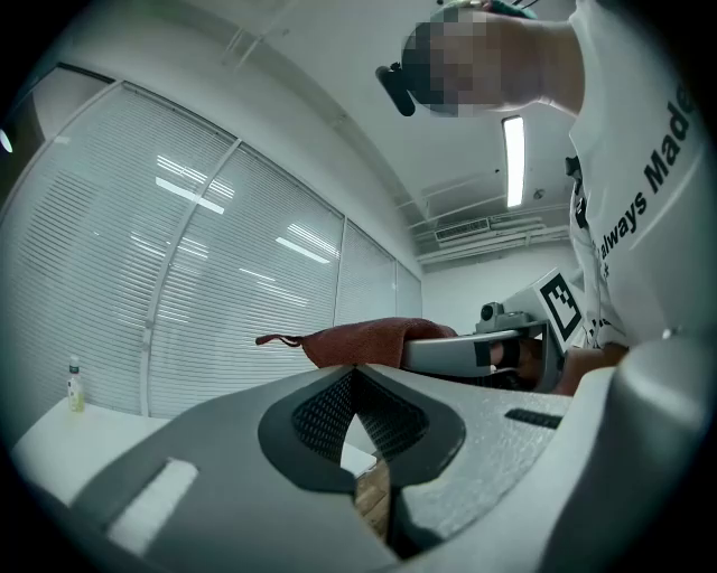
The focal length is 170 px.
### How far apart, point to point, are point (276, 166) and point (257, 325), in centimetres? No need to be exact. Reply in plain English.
The 3D distance between point (276, 166) and point (257, 325) comes to 105 cm.

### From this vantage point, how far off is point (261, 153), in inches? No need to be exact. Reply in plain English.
From the lens, point (261, 153) is about 34 in away.

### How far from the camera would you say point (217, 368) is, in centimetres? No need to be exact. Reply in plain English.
Seen from the camera, point (217, 368) lies at a depth of 59 cm.

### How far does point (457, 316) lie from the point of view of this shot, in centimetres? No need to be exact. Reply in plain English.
The distance from the camera to point (457, 316) is 259 cm.

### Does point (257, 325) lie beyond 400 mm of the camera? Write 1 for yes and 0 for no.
1

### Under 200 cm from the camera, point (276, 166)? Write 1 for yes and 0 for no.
1

